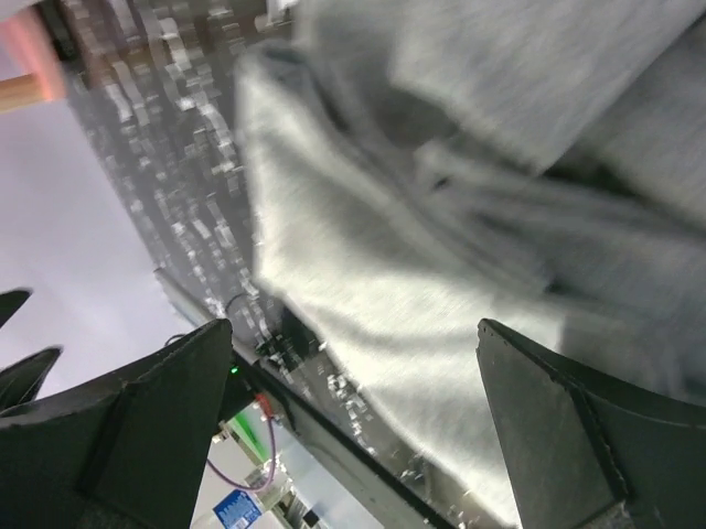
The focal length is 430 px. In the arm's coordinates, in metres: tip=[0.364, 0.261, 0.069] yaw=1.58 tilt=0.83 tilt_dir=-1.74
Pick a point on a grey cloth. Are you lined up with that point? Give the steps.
Grey cloth: at (555, 265)
Going straight down, the gripper lands at: (400, 291)
Gap right in the image ≈ 0.042 m
Gap up in the image ≈ 0.027 m
Image right, in the arm's axes = (cos(yaw), sin(yaw)) = (cos(1.58), sin(1.58)) = (-0.009, 1.000)
Image up, in the arm's axes = (-sin(yaw), cos(yaw)) = (-1.000, -0.009)
Move = gap right × image right + gap up × image up = 0.042 × (-0.009, 1.000) + 0.027 × (-1.000, -0.009) = (-0.027, 0.042) m
New position = tip + move = (0.364, 0.261) + (-0.027, 0.042) = (0.337, 0.303) m
Distance to move = √((-0.027)² + 0.042²) = 0.050 m
Lined up (within 0.02 m)? 0.050 ≥ 0.02, so no
